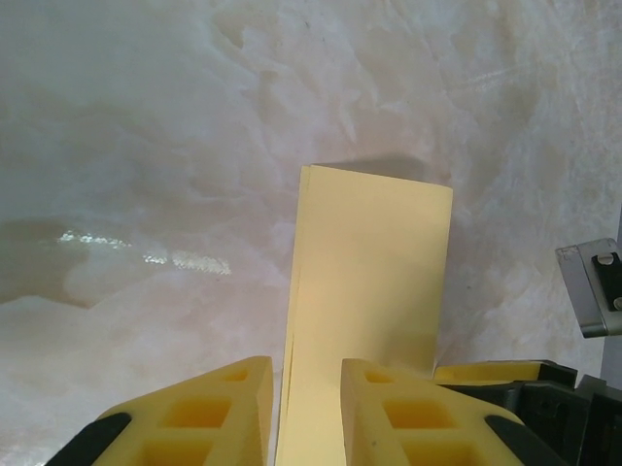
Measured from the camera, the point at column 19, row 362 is 113 mm away.
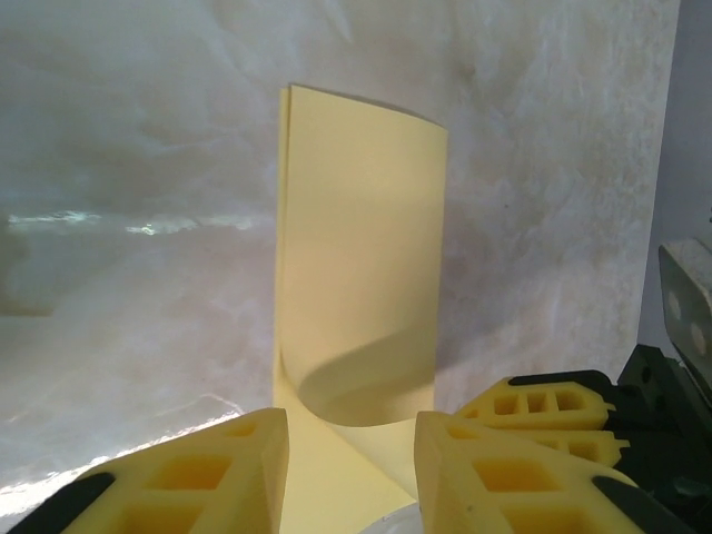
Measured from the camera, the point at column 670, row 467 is 125 mm away.
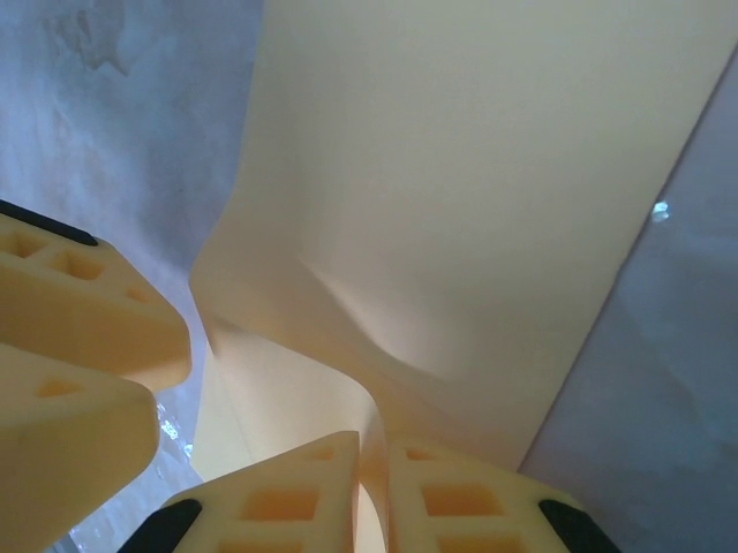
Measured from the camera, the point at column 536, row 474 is 82 mm away.
